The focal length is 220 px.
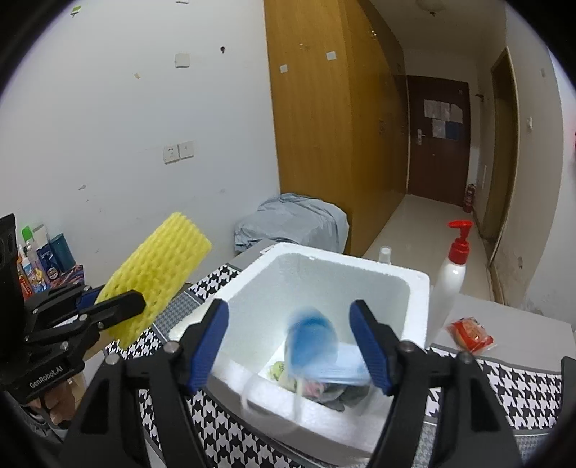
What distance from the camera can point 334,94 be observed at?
106.7cm

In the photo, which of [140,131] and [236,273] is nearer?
[236,273]

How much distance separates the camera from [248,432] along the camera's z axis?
0.194 meters

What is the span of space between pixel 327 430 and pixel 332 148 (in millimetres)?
1389

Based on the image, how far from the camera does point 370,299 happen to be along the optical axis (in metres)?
0.216

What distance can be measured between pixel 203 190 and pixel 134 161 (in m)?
0.438

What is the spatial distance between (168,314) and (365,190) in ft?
4.917

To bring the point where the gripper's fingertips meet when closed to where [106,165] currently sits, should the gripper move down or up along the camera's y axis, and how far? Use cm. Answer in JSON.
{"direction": "up", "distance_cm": 38.8}

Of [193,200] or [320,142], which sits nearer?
[193,200]

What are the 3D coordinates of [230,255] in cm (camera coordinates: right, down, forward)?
(-38.1, 6.8, 142.9)

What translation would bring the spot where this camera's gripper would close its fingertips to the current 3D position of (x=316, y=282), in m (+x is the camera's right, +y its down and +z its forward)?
(0.031, 0.006, 0.118)

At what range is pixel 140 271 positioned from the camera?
12.7cm

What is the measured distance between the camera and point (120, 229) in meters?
0.809

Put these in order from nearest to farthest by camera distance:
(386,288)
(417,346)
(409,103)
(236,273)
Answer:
(417,346) < (386,288) < (236,273) < (409,103)

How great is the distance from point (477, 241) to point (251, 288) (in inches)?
108.90

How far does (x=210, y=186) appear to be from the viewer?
1.168 meters

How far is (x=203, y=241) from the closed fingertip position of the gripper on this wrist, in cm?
7.2

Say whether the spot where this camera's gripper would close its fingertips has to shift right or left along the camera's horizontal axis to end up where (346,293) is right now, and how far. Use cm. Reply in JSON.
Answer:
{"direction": "right", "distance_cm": 6.1}

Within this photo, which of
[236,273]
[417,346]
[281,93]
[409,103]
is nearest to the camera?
[417,346]

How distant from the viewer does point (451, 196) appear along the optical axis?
280.4 cm

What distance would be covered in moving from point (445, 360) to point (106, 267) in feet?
3.836

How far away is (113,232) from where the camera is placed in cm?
78.2

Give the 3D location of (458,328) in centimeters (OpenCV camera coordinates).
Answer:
(28.1, 13.8, 26.5)

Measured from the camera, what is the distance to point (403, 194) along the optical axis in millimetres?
3052

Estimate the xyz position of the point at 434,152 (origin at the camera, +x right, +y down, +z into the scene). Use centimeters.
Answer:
(229.7, -146.0, 269.4)

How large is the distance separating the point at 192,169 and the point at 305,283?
1052 millimetres

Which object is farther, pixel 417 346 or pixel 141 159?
pixel 141 159
